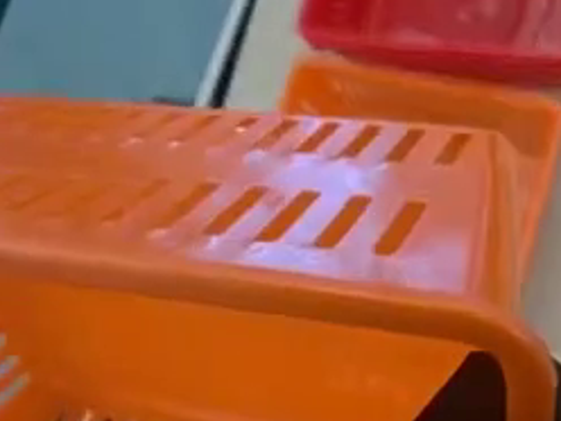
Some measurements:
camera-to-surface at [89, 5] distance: 191.7 centimeters
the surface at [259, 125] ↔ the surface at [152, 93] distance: 165.3 centimeters
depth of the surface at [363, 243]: 8.8 centimeters
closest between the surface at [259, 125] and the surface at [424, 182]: the surface at [424, 182]
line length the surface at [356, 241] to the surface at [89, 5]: 194.4 centimeters
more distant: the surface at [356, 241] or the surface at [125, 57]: the surface at [125, 57]
